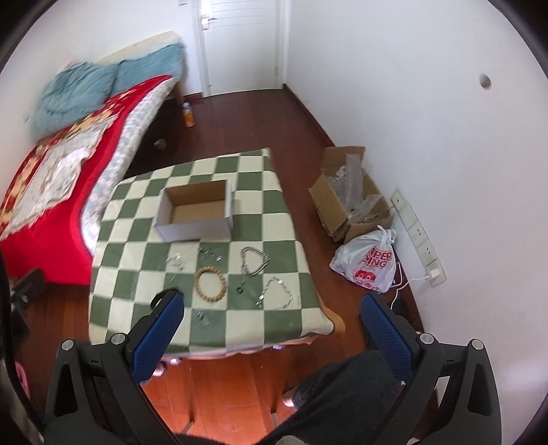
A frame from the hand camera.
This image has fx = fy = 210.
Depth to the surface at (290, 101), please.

190.4 cm

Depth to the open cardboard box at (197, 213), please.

53.2 cm

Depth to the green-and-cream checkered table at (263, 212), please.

53.8 cm

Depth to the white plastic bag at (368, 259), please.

76.4 cm

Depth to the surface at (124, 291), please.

40.8 cm

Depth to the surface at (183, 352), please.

35.4 cm

